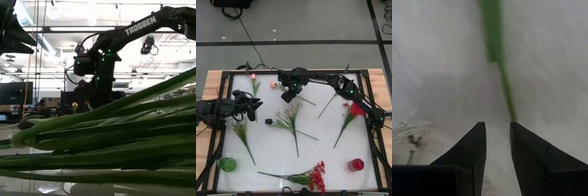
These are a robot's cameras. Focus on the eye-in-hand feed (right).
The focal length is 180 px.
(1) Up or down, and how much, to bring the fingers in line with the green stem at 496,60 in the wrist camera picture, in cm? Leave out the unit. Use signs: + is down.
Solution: -3.9
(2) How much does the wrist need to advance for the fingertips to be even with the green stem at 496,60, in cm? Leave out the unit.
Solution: 1.8
